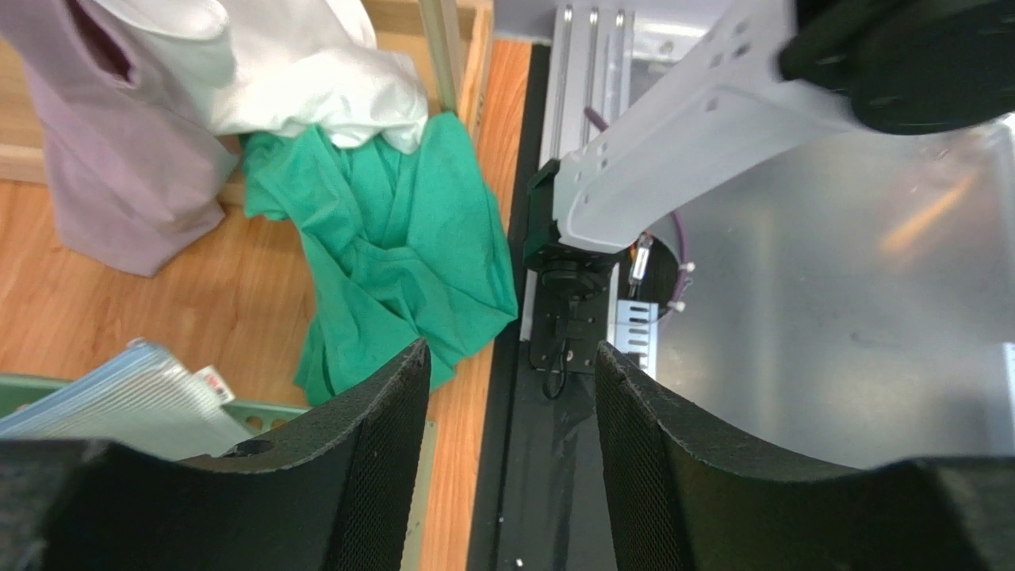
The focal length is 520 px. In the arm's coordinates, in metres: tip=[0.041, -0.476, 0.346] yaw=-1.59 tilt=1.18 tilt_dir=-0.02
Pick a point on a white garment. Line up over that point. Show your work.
White garment: pixel (280, 66)
Going straight down, the gripper lands at: (514, 420)
Error right in the image ≈ -0.187 m
Error up in the image ≈ 0.261 m
Image right, in the arm's axes = (cos(yaw), sin(yaw)) = (cos(-1.59), sin(-1.59)) = (-0.019, -1.000)
Image up, in the arm's axes = (-sin(yaw), cos(yaw)) = (1.000, -0.019)
Move = error right × image right + error up × image up = -0.187 × (-0.019, -1.000) + 0.261 × (1.000, -0.019) = (0.265, 0.182) m
Target = tip + move = (0.041, -0.476) + (0.265, 0.182) = (0.306, -0.294) m
Length of the move = √(0.265² + 0.182²) = 0.321 m
Lined up already (within 0.02 m)? 0.321 ≥ 0.02, so no
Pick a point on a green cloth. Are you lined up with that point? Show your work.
Green cloth: pixel (392, 211)
Going straight down, the gripper lands at: (514, 420)
Error right in the image ≈ -0.106 m
Error up in the image ≈ 0.171 m
Image right, in the arm's axes = (cos(yaw), sin(yaw)) = (cos(-1.59), sin(-1.59)) = (-0.019, -1.000)
Image up, in the arm's axes = (-sin(yaw), cos(yaw)) = (1.000, -0.019)
Move = error right × image right + error up × image up = -0.106 × (-0.019, -1.000) + 0.171 × (1.000, -0.019) = (0.173, 0.103) m
Target = tip + move = (0.041, -0.476) + (0.173, 0.103) = (0.214, -0.373) m
Length of the move = √(0.173² + 0.103²) = 0.201 m
Lined up (within 0.02 m)? 0.201 ≥ 0.02, so no
